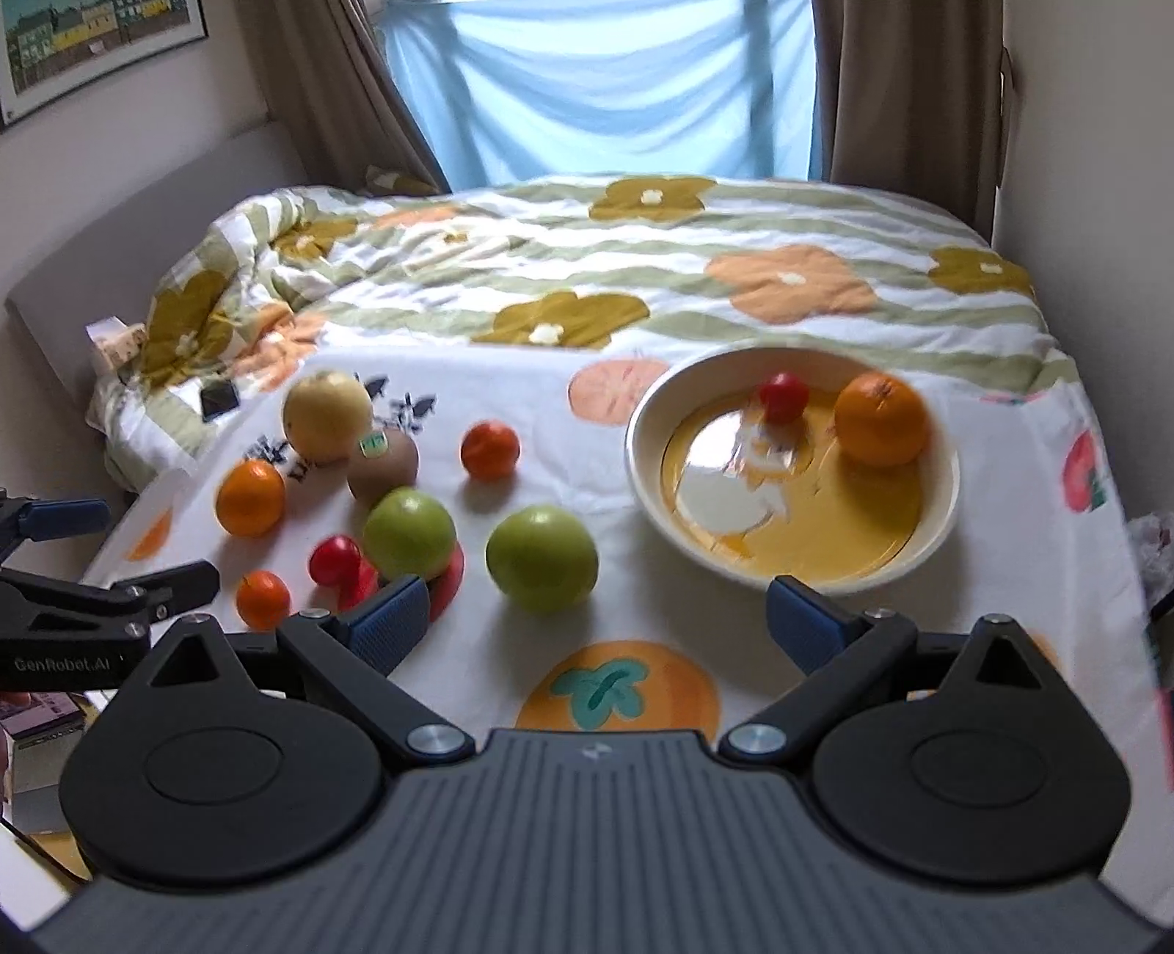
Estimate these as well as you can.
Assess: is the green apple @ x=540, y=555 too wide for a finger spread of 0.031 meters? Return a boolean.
true
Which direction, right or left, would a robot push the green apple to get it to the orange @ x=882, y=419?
right
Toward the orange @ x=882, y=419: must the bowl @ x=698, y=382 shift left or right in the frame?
right
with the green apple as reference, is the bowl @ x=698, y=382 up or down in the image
up
